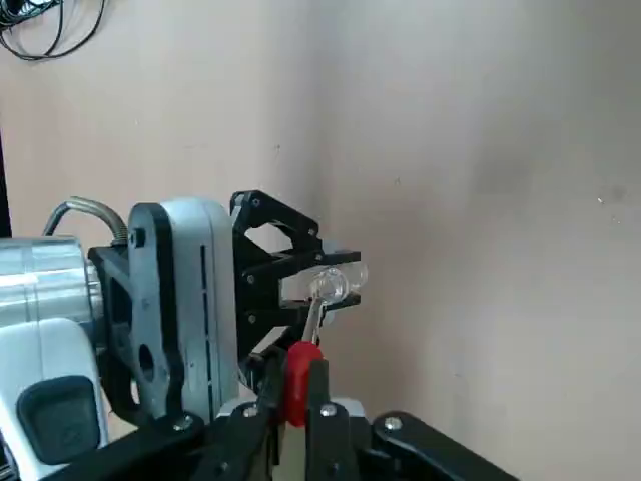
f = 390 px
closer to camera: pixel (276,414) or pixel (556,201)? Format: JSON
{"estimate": "pixel (276,414)"}

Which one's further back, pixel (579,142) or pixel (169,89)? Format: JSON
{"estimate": "pixel (169,89)"}

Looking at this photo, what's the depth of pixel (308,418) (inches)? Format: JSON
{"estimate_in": 4.3}

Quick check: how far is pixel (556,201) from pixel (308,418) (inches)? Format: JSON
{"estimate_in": 13.0}

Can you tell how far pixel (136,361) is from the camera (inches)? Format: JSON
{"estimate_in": 6.1}

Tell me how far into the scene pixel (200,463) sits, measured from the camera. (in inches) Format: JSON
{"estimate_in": 3.2}

